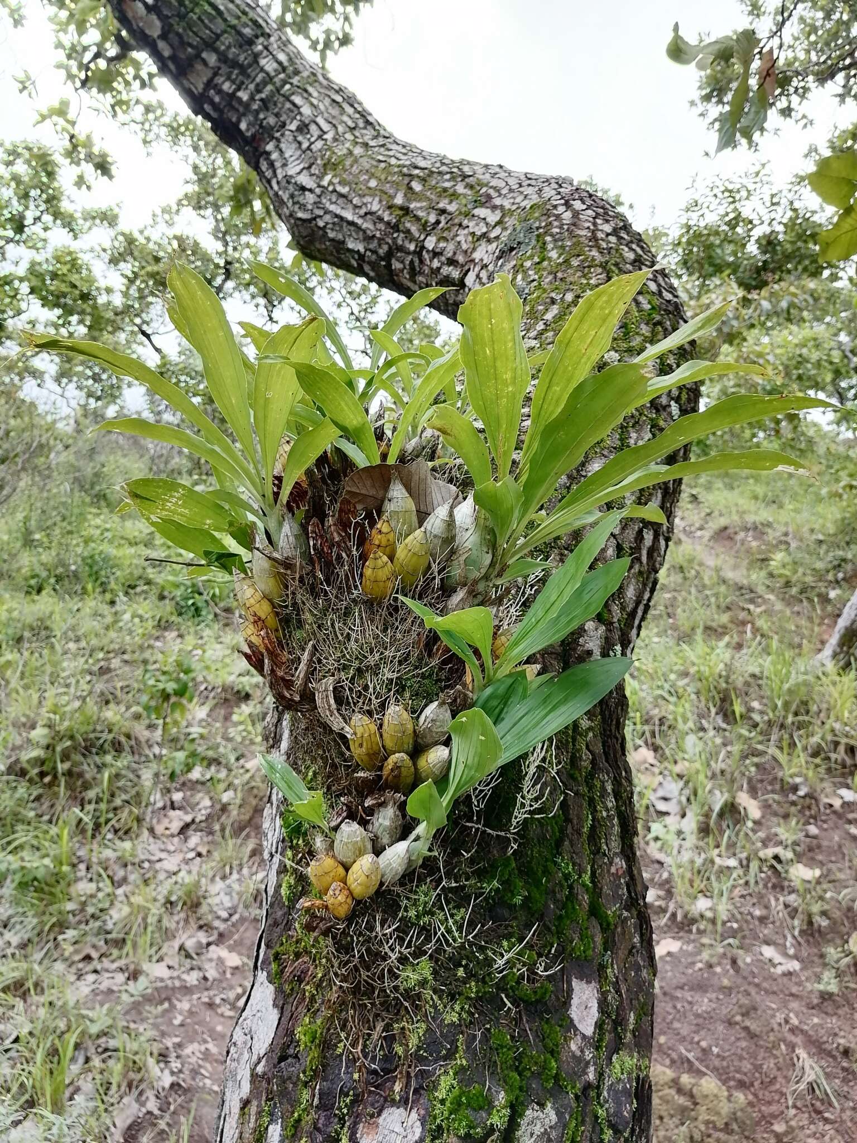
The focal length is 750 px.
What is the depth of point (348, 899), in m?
0.490
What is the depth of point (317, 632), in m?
0.561
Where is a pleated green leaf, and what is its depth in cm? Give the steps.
Position in the image: (153, 387)
Opposite edges: (28, 334), (256, 480)
Span in the image = sqrt((256 - 28)^2 + (480 - 334)^2) = 271 px
True span: about 17.9 cm
Depth = focal length * true span / span in the image = 750 * 17.9 / 271 = 49.5 cm
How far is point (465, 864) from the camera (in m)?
0.518
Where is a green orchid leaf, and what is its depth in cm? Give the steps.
Position in the image: (655, 478)
Opposite edges: (522, 544), (785, 453)
Span in the image = sqrt((785 - 522)^2 + (544 - 453)^2) = 278 px
True span: about 19.1 cm
Depth = focal length * true span / span in the image = 750 * 19.1 / 278 = 51.5 cm
